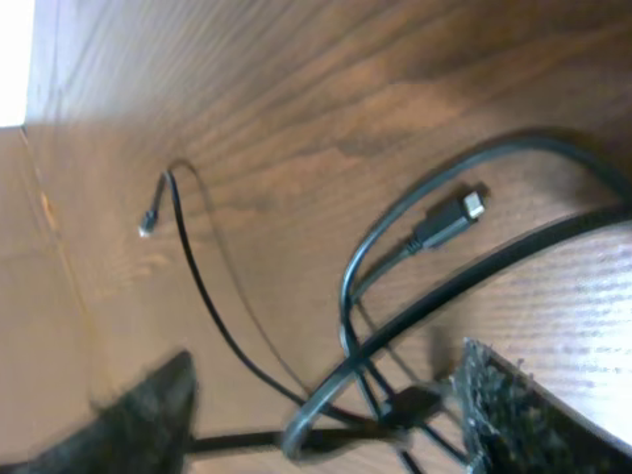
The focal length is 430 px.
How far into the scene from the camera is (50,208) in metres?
0.754

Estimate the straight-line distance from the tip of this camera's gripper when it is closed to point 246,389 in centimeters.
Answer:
24.2

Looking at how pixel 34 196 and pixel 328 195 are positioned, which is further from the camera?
pixel 34 196

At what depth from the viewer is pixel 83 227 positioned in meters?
0.591

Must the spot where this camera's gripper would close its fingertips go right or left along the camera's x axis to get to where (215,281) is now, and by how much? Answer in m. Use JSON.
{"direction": "left", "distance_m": 0.073}

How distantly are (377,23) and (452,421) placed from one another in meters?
0.156

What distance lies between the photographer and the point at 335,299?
210mm

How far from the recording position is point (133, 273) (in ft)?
1.526

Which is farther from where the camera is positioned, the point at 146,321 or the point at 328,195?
the point at 146,321

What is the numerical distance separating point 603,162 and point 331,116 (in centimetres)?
10.2

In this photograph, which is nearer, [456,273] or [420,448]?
[456,273]

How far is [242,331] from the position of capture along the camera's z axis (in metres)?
0.296

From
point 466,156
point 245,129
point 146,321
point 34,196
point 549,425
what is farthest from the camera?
point 34,196

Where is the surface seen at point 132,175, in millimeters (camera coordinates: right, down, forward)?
(-166, -55, 386)

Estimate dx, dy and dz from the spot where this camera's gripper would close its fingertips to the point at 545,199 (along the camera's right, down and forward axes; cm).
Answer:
(6.6, -4.5, 2.8)

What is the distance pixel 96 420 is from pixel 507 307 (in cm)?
12.3

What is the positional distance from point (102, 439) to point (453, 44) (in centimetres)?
13.5

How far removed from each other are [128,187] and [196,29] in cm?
20.6

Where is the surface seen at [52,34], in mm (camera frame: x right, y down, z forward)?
(-289, -222, 465)

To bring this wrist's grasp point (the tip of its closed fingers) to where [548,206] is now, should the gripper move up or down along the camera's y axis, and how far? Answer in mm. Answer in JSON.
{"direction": "up", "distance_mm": 43}

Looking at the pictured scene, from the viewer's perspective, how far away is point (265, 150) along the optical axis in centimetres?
22.0

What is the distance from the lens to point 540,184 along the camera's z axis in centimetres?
12.3

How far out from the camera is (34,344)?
71.4 centimetres

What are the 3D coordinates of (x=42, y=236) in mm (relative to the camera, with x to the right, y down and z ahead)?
(-481, -1, 751)

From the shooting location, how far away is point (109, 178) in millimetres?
440

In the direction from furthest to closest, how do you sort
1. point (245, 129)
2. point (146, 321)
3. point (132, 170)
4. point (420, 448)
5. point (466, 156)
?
point (146, 321) → point (132, 170) → point (245, 129) → point (420, 448) → point (466, 156)

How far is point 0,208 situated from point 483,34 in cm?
84.3
